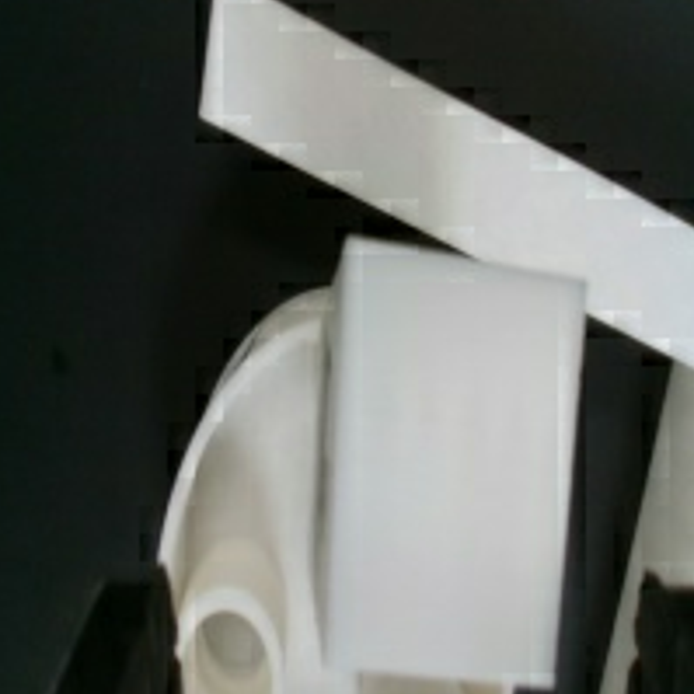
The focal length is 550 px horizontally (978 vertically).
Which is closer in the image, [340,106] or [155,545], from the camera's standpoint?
[340,106]

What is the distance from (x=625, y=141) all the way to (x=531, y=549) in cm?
12.0

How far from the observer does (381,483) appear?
76 mm

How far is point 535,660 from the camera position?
8.1 cm

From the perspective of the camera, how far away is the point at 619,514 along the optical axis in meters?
0.184

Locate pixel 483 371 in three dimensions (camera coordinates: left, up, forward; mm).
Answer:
(-19, -2, 75)

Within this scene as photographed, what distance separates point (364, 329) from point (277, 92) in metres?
0.071

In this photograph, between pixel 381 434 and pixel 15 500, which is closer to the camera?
pixel 381 434

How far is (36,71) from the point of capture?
16.0 cm

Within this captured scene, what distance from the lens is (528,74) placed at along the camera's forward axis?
0.540 ft

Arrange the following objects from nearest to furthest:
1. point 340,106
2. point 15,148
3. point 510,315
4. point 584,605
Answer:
point 510,315
point 340,106
point 15,148
point 584,605

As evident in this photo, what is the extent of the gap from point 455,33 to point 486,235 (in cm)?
4.3

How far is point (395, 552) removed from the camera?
0.253 ft

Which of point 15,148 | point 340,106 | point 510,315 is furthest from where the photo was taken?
point 15,148

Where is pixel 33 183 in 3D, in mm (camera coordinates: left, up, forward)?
(91, 27, 164)

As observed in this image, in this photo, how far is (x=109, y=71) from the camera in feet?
0.528

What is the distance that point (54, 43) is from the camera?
15.9 cm

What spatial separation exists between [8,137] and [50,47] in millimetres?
19

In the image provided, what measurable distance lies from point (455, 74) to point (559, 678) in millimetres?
121

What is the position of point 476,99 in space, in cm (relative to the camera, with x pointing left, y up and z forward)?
(-3.9, 4.2, 16.5)

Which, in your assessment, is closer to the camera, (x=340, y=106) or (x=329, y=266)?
(x=340, y=106)

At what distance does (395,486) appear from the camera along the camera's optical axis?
0.076 m

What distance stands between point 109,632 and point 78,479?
114 millimetres
